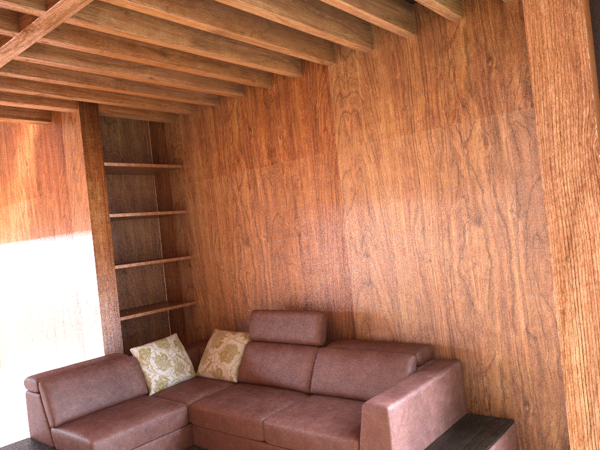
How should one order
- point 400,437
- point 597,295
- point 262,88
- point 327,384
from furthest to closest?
point 262,88 > point 327,384 > point 400,437 > point 597,295

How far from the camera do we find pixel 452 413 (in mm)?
2697

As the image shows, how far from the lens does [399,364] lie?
109 inches

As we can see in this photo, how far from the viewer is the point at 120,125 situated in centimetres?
437

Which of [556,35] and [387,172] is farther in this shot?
[387,172]

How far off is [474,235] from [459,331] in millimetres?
544

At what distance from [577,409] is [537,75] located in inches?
24.5

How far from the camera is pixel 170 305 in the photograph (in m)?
4.19

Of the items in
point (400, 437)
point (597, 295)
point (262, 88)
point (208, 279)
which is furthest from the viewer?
point (208, 279)

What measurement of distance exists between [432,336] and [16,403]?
3.85 m

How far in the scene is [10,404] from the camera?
4.64 m

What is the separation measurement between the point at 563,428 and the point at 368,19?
88.3 inches

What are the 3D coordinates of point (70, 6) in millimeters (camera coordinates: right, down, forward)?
(-983, -914, 2141)

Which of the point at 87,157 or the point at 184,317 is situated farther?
the point at 184,317

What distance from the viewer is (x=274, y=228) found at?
145 inches

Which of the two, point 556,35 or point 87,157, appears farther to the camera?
point 87,157

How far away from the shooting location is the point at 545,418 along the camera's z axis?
260 cm

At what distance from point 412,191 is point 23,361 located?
3.76 metres

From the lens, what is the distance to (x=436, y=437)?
8.37 ft

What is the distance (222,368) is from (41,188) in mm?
2078

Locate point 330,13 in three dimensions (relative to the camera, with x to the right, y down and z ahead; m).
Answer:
(0.12, -1.15, 2.78)

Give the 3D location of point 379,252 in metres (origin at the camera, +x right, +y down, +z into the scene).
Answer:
(0.43, 0.15, 3.15)

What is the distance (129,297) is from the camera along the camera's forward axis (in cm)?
430
